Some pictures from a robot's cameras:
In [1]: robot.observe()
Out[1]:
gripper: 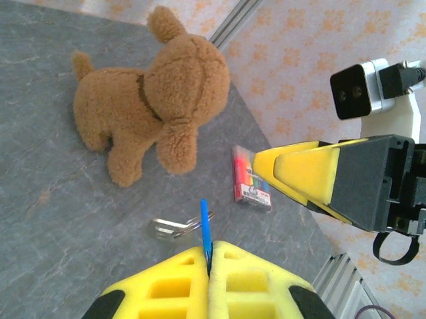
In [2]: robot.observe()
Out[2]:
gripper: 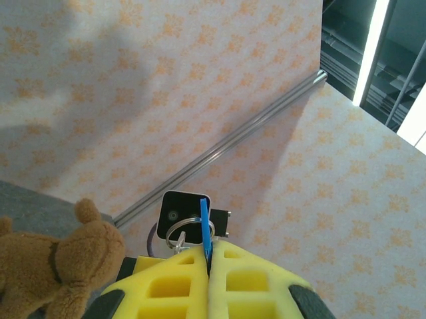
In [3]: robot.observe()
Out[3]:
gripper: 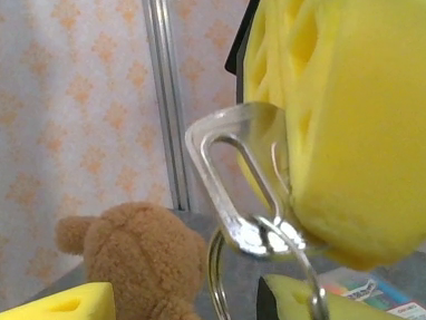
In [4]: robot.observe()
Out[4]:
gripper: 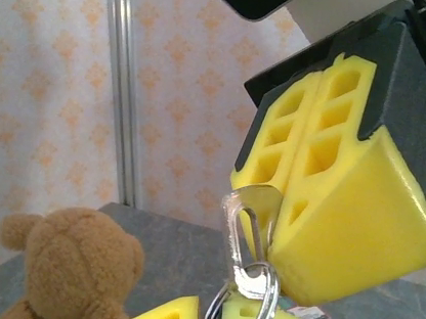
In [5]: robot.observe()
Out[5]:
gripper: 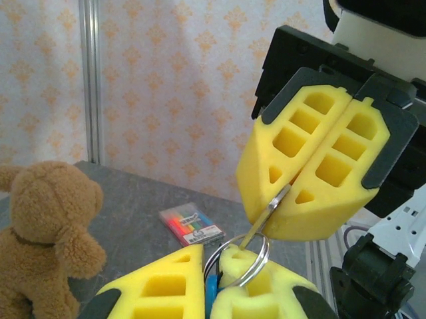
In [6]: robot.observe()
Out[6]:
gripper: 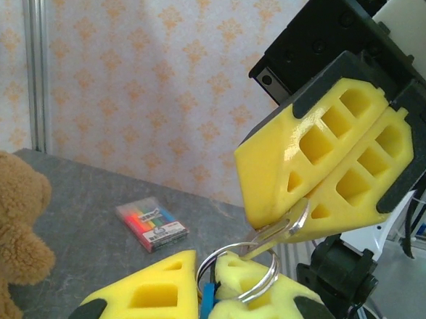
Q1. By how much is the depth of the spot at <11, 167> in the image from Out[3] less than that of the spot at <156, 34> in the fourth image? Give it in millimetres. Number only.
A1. 187

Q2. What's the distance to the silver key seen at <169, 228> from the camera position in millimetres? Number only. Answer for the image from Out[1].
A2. 414

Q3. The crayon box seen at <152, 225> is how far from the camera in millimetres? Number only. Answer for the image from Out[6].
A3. 573

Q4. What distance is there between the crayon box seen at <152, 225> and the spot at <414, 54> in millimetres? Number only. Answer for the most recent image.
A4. 528

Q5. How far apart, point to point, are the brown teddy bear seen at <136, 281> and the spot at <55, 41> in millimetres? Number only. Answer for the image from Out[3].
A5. 461

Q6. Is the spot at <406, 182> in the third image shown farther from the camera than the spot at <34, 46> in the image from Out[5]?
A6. No

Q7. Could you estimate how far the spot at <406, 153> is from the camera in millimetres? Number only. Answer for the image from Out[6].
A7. 102

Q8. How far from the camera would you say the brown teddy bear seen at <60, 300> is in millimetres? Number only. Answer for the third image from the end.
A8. 354

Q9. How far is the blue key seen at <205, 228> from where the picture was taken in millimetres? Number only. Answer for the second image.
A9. 94

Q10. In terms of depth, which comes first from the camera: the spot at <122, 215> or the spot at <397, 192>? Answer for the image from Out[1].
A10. spot at <397, 192>

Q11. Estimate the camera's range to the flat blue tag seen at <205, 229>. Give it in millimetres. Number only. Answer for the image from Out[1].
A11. 94

